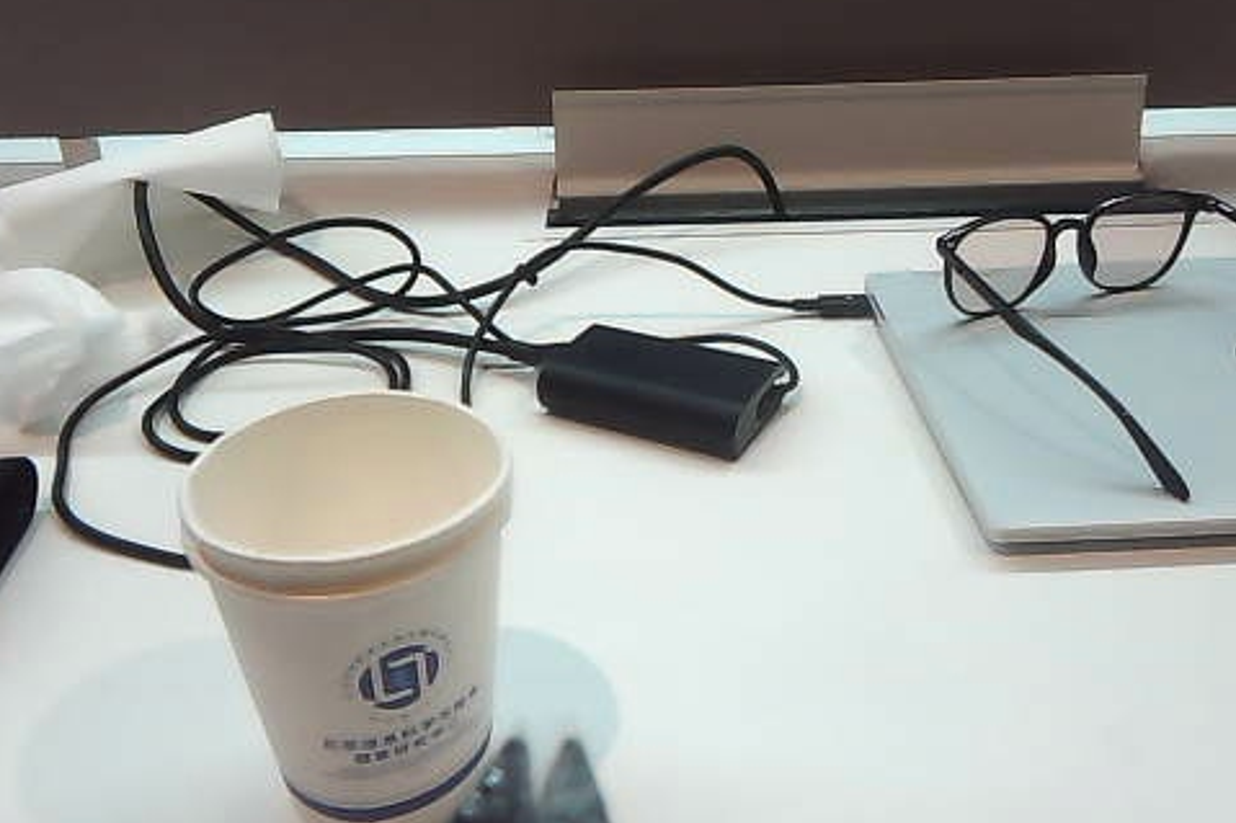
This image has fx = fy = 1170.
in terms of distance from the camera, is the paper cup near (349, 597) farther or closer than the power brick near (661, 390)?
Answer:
closer
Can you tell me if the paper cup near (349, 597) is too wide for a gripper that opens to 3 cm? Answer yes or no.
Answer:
yes
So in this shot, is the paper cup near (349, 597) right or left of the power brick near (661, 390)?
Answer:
left
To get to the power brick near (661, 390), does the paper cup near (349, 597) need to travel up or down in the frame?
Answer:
up
